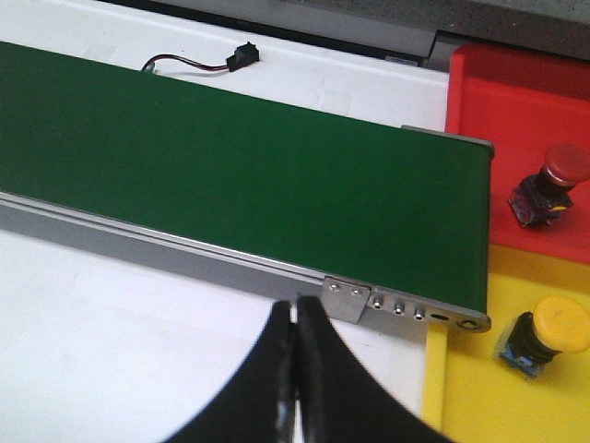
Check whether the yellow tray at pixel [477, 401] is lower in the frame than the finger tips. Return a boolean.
True.
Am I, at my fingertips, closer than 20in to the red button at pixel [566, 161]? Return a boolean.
true
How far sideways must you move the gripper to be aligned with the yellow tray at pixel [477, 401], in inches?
Close to 5in right.
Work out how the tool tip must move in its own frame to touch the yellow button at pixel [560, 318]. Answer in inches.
It's 7in right, 4in down and 6in forward in the gripper's frame.
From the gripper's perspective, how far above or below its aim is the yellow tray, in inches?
Approximately 7in down.
